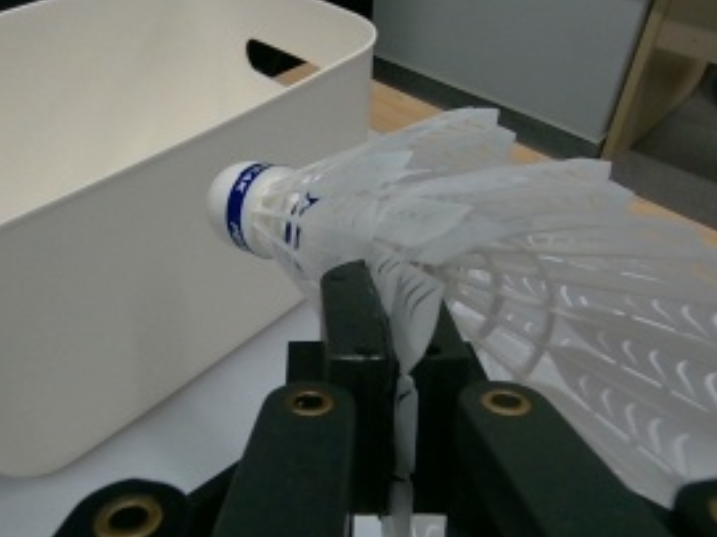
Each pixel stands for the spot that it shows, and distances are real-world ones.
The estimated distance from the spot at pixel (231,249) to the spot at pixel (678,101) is 72.2 inches.
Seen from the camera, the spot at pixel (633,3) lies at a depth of 49.6 inches.
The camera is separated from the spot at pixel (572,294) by 5.2 inches.
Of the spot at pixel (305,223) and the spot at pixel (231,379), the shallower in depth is the spot at pixel (305,223).
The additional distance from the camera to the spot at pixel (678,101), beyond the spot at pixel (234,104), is 52.4 inches.
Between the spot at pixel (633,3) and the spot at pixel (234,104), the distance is 46.3 inches.
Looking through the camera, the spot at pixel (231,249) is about 10.4 inches away.
